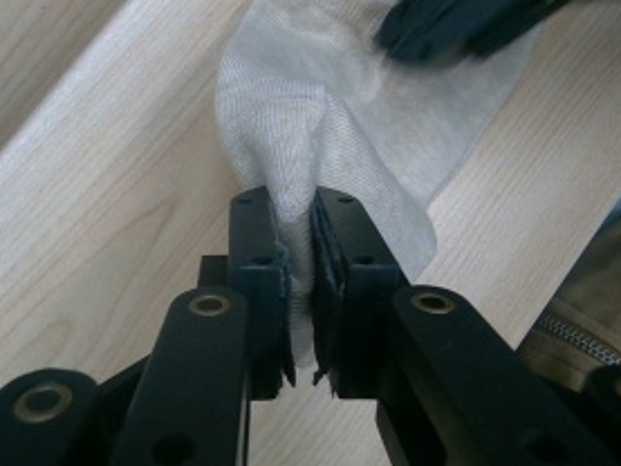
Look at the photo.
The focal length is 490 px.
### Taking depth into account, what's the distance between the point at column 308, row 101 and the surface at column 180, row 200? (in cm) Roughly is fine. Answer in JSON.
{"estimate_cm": 6}

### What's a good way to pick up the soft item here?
Pinch a fold and lift gently.

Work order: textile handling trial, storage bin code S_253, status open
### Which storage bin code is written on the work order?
The storage bin code is S_253.

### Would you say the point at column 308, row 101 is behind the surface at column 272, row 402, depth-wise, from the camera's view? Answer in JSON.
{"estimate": false}

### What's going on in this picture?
A black two-jawed gripper is pinching a piece of light grey fabric on a pale wood-grain surface, with another dark object touching the fabric near the top.

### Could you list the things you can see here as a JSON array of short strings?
["light grey fabric", "black gripper jaws", "dark object at the top edge", "pale wood-grain surface", "brownish item with a zipper"]

